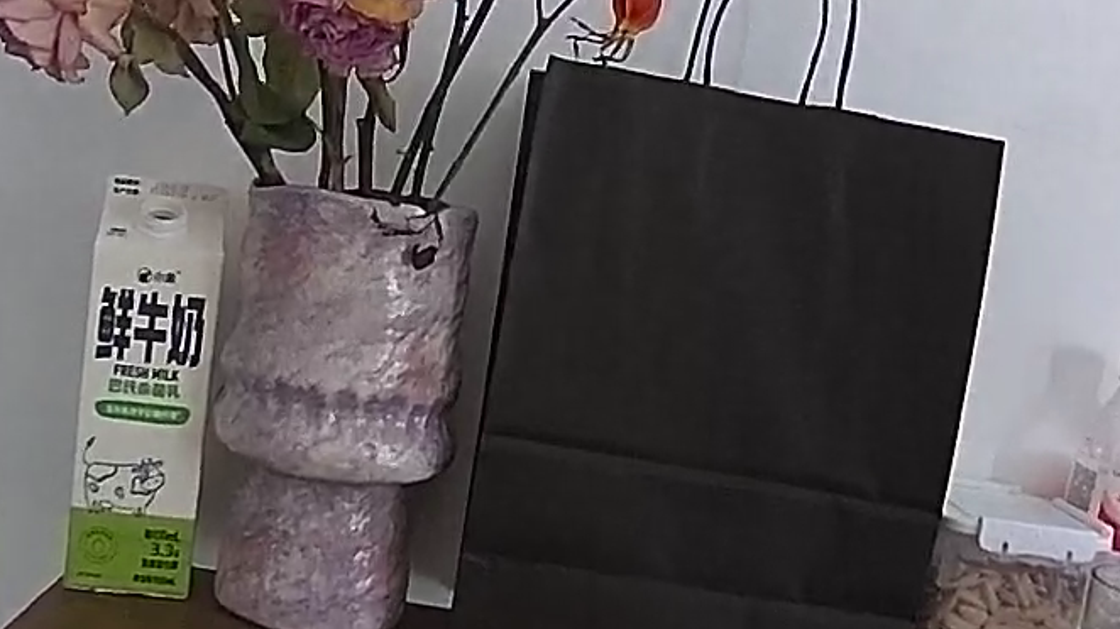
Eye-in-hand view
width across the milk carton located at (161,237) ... 0.068 meters
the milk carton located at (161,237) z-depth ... 0.682 meters
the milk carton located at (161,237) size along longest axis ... 0.232 meters
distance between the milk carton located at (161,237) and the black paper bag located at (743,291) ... 0.314 meters
